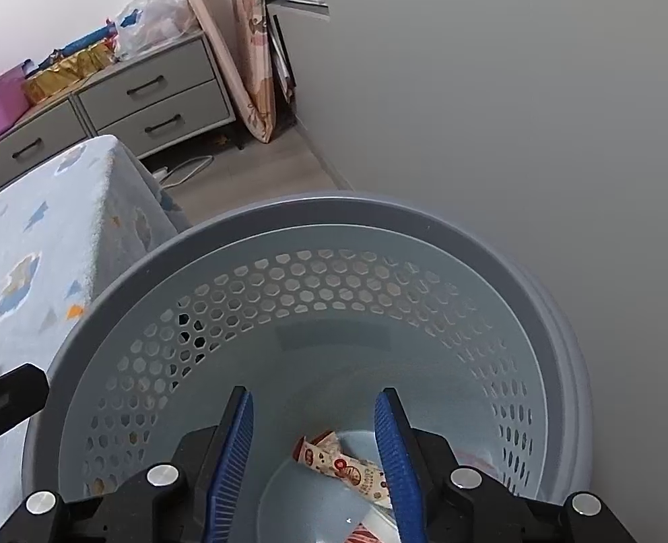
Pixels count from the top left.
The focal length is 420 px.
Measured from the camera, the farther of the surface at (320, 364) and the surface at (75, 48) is the surface at (75, 48).
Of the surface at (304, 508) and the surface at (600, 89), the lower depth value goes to the surface at (600, 89).
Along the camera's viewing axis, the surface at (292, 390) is 0.334 m out.
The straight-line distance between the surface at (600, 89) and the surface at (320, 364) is 0.289 m.
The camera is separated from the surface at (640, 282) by 0.228 m.
